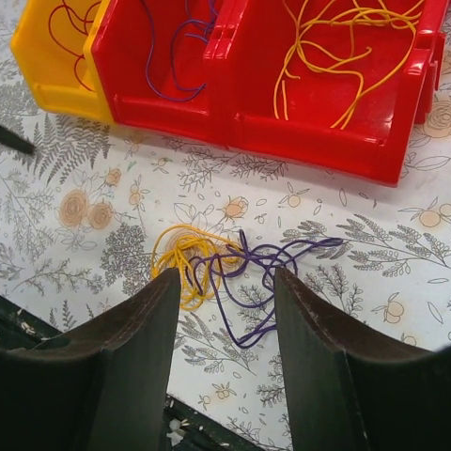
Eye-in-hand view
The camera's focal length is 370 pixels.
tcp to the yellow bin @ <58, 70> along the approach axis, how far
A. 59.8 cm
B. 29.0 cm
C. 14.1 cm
B
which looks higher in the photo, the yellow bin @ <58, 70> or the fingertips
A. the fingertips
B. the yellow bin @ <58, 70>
B
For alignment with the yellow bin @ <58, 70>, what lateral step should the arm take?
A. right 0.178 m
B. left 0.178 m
B
